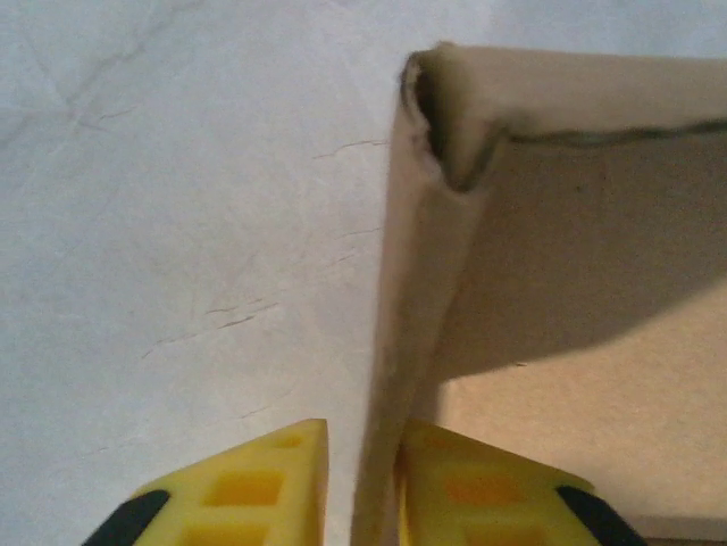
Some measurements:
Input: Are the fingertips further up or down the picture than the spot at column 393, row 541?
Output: The fingertips are further up in the picture.
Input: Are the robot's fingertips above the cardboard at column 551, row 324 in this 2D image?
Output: No.
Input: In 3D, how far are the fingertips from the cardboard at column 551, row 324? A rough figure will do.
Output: 8 centimetres in a straight line.
